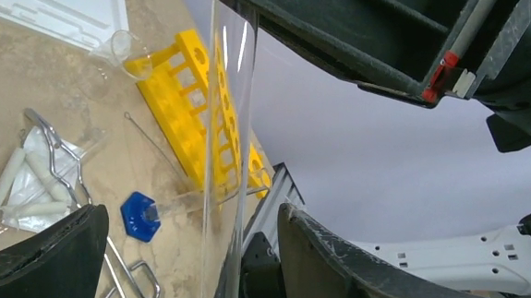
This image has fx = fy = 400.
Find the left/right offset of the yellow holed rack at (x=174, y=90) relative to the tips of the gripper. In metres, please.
0.044 metres left
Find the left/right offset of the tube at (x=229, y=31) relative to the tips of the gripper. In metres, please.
0.014 metres right
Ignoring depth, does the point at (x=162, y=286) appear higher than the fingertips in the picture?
No
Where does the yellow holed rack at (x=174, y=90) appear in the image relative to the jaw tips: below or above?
Above
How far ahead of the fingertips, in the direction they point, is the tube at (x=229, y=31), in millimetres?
Approx. 43 millimetres
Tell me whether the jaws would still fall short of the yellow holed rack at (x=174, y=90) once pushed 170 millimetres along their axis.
Yes
